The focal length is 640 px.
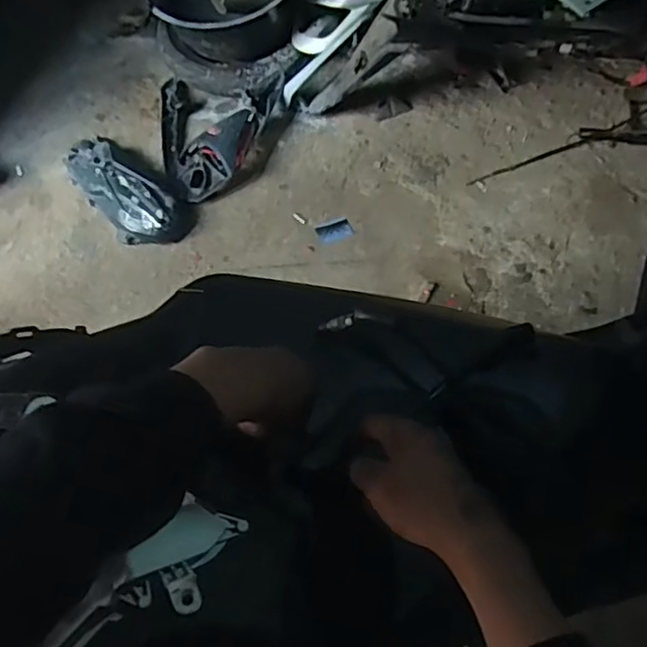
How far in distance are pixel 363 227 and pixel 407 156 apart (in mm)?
240

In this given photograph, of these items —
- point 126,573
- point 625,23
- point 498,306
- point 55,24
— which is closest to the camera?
point 126,573

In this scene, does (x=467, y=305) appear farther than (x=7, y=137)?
No

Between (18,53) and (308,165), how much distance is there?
3.197ft

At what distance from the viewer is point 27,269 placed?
1.618m

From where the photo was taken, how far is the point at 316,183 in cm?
167.2

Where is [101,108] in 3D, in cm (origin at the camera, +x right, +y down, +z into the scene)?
(-62.3, -60.4, 180.4)

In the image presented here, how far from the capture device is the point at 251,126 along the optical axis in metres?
1.684

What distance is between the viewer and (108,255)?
1.611 metres

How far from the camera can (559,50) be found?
1.352m

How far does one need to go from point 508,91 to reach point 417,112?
0.252m

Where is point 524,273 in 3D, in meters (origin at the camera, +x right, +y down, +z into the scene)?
(0.482, -0.118, 1.537)

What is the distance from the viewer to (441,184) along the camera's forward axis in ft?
5.378

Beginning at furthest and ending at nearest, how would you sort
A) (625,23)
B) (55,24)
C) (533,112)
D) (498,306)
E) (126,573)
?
(55,24) → (533,112) → (498,306) → (625,23) → (126,573)

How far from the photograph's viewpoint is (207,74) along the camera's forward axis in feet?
5.809

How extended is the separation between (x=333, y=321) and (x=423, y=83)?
4.532ft

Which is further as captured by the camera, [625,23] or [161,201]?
[161,201]

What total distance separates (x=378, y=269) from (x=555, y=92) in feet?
2.248

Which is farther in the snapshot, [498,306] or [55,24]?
[55,24]

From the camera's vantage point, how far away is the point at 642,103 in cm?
165.9

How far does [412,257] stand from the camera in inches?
61.93

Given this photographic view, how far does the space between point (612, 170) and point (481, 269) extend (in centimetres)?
43.9

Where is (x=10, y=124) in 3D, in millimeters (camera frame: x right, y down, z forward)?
(-884, -562, 1810)
